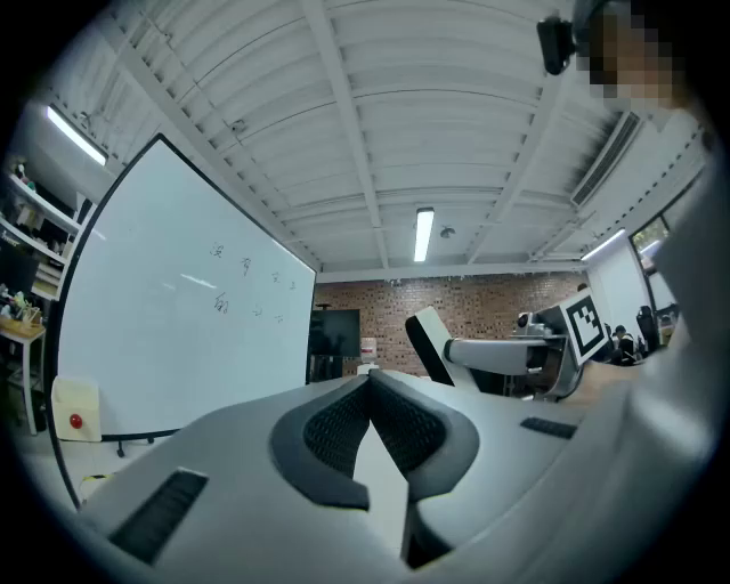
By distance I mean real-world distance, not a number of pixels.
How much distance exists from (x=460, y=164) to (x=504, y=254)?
8.191 ft

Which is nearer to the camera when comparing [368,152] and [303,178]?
[368,152]

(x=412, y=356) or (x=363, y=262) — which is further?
(x=363, y=262)

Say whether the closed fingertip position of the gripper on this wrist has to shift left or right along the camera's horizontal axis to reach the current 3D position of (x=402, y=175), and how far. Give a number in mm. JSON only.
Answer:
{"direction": "right", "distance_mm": 372}

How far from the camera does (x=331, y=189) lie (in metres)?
1.742

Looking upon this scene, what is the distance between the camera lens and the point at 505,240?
8.083ft

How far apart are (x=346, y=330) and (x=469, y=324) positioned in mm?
2188

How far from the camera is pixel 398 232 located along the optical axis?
245.6cm

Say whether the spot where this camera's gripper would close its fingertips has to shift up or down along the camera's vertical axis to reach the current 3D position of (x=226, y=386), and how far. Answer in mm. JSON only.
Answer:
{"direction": "down", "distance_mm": 316}

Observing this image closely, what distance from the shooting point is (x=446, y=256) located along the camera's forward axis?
3.182 meters

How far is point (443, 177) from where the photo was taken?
155.9 cm

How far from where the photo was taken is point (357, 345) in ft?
7.743

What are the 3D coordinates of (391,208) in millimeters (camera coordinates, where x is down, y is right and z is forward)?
(-1046, 331, 2034)

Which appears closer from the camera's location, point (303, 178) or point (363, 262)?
point (303, 178)

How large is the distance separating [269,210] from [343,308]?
82.34 inches

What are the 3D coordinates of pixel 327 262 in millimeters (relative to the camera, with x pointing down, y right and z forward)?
(-569, -760, 3411)

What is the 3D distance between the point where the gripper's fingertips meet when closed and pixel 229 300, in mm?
725

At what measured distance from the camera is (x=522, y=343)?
109 millimetres

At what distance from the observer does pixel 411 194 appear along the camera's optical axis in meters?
1.815

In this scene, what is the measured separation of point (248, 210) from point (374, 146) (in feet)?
5.384

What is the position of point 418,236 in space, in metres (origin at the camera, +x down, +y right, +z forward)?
(-0.685, 0.661, 2.064)

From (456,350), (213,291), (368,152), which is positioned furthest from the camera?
(368,152)

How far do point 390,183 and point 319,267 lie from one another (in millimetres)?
2244

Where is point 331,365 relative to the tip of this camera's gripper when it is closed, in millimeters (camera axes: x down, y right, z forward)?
(1071, -521, 2330)

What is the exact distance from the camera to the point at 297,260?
105.3 cm

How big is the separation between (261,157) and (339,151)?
78.3cm

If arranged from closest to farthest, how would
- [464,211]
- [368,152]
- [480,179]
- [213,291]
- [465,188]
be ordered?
[213,291] → [368,152] → [480,179] → [465,188] → [464,211]
